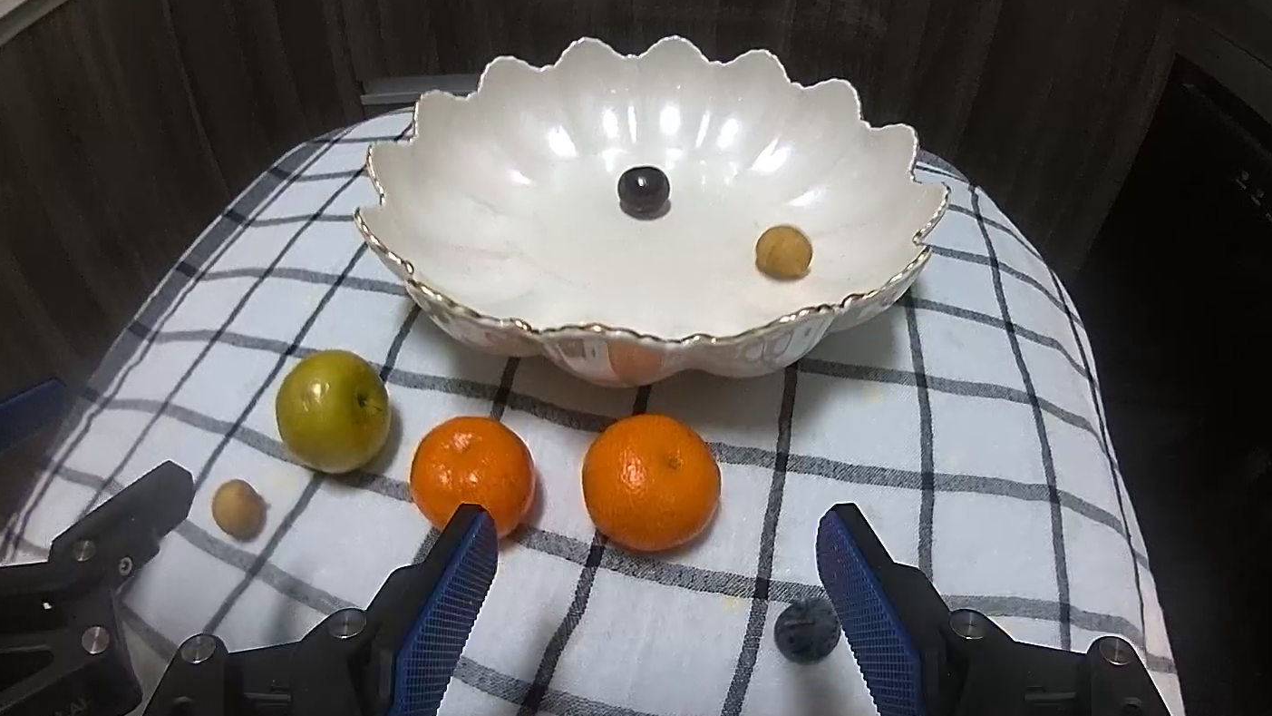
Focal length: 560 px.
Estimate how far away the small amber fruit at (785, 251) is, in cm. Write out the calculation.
Real span ≈ 2.8 cm
Endpoints: (755, 251), (811, 251)
Apparent span = 811 − 755 = 56 px
Depth = focal length × real span ÷ apparent span = 560 × 2.8 ÷ 56 = 28.0 cm
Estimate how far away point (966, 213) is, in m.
0.33
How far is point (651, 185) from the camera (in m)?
0.29
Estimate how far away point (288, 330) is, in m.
0.25
